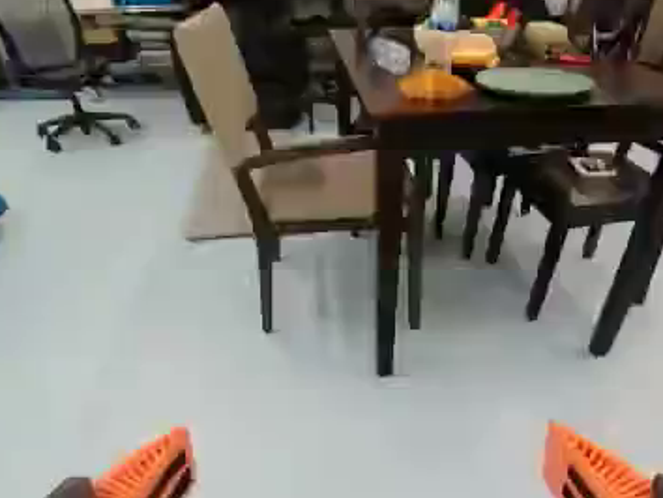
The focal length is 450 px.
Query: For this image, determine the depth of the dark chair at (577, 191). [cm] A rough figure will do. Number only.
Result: 127
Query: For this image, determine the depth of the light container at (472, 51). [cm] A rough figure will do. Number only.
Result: 121
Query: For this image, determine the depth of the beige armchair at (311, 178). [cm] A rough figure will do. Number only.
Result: 132
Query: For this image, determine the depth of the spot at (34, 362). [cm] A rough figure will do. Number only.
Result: 140
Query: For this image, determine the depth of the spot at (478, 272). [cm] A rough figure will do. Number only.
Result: 172
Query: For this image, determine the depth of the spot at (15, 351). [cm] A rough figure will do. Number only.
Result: 145
